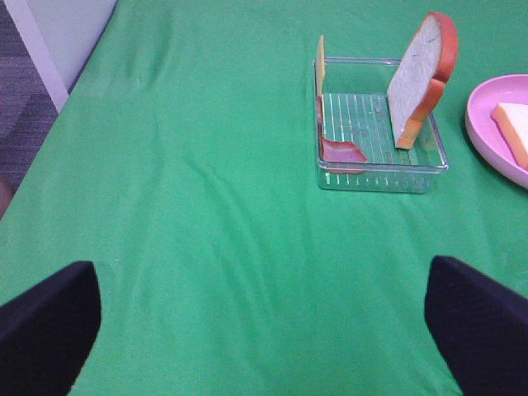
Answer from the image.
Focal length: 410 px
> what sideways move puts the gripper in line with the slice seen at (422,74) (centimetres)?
right: 18.0cm
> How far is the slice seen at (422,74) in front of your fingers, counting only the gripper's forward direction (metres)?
roughly 0.356m
